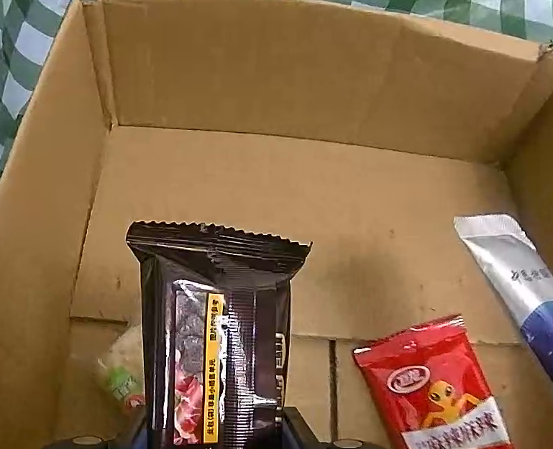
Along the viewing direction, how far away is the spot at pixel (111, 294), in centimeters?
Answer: 26.0 cm
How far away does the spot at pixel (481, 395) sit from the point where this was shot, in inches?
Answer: 9.6 in
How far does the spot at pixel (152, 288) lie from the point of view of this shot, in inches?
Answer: 5.1 in
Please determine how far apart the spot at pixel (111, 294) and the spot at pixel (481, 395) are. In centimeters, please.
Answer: 19.5 cm
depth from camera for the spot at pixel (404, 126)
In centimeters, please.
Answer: 32.3 cm
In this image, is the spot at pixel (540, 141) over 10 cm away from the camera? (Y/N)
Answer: Y
